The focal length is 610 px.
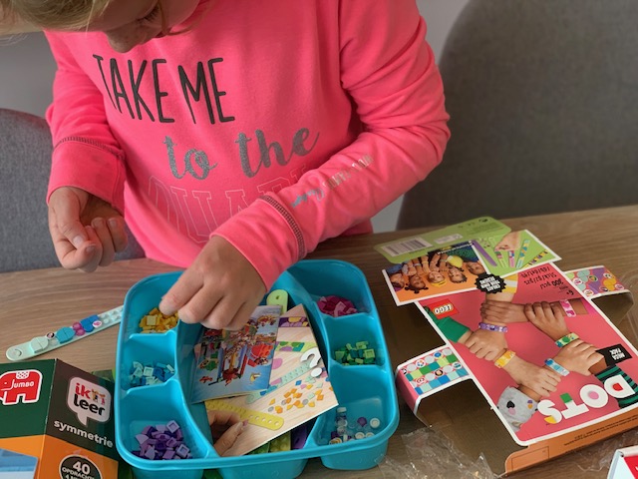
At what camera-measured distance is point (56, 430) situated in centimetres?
49

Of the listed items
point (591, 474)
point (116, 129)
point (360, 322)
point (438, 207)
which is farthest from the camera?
point (438, 207)

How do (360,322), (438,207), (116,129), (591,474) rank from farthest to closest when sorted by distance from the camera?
(438,207)
(116,129)
(360,322)
(591,474)

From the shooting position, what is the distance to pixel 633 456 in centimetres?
45

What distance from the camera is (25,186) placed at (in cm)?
85

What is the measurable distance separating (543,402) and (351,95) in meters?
0.38

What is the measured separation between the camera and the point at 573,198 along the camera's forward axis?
1.11 meters

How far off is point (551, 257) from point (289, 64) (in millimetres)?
341

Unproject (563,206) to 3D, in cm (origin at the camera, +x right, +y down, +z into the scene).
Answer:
(45, -6, 112)

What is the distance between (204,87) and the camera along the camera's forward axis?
642 mm

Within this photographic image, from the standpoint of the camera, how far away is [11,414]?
0.50 metres

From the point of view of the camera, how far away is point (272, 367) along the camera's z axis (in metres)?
0.56

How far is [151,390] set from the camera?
1.78 ft

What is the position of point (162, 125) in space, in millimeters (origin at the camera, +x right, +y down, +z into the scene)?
(-174, -127, 678)

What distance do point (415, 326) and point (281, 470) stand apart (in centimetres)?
20

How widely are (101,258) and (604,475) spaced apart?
0.52m

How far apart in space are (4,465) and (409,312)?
39 centimetres

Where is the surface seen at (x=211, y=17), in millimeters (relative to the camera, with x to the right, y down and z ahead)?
(-105, -218, 598)

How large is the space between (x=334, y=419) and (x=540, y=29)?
677 millimetres

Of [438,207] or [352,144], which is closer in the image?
[352,144]

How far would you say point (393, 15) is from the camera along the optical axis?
599 mm

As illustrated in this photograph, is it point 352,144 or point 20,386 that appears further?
point 352,144

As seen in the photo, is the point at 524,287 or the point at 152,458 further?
the point at 524,287
